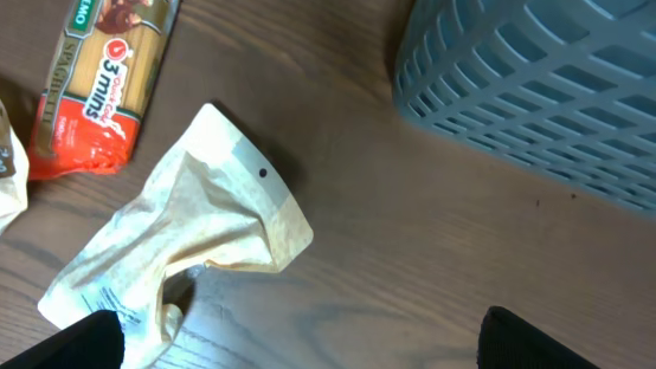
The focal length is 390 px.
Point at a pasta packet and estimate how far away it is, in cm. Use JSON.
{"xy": [113, 43], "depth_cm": 31.2}
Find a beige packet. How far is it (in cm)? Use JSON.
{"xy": [212, 215], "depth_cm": 30.2}
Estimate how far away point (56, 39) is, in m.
0.341
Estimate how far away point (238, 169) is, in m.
0.324
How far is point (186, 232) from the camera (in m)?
0.296
